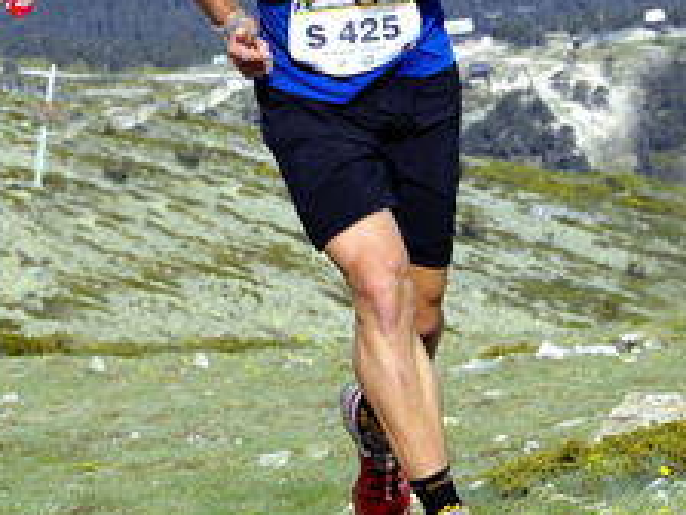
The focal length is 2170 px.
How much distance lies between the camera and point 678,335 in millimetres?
38700

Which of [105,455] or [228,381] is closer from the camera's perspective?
[105,455]

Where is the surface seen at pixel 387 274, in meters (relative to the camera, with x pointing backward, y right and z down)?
(-10.37, 0.21, 0.08)

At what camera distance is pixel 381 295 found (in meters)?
10.4

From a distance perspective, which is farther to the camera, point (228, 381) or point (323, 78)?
point (228, 381)

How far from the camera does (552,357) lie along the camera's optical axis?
105 feet

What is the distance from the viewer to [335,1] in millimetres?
10579

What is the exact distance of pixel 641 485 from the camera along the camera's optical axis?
1668 cm

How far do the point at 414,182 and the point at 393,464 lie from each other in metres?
1.58

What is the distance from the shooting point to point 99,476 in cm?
2230

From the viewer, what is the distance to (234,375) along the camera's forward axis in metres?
33.1

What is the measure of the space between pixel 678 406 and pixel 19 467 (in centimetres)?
744

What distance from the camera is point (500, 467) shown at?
18.4 m

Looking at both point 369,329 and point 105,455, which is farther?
point 105,455

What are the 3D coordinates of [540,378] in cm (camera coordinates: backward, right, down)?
(-2832, 252, 154)

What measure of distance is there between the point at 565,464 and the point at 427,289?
6.88 m

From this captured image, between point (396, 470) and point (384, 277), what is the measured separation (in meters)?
1.53

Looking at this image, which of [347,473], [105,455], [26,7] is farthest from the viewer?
[105,455]

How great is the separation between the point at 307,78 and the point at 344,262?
986mm

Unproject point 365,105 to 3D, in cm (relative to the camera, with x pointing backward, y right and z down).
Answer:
(-1071, 11, -75)

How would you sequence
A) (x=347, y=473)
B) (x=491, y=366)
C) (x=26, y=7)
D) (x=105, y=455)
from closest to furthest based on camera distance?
(x=26, y=7) → (x=347, y=473) → (x=105, y=455) → (x=491, y=366)

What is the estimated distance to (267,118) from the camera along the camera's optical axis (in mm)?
10863

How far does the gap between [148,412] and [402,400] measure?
1748cm
